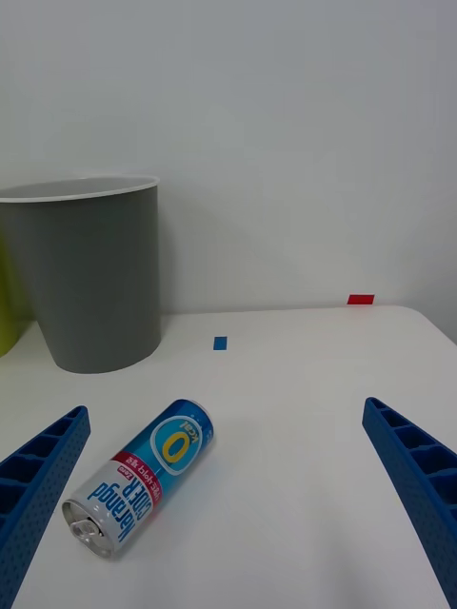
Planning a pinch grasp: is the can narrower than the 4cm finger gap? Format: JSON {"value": false}
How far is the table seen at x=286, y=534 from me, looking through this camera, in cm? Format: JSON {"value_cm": 28.8}
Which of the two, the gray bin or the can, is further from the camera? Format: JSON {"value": "gray bin"}
